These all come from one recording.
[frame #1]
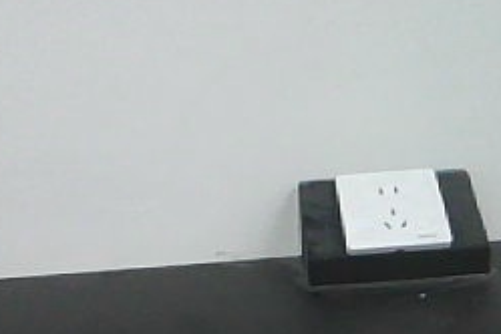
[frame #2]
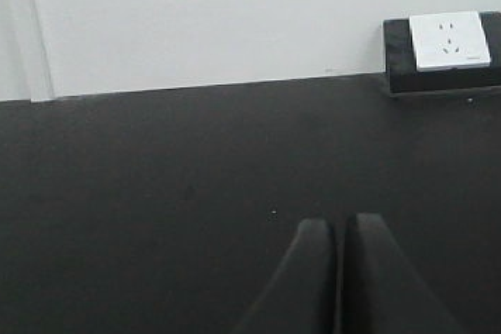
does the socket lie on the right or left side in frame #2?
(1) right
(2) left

(1)

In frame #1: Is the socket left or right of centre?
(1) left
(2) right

(2)

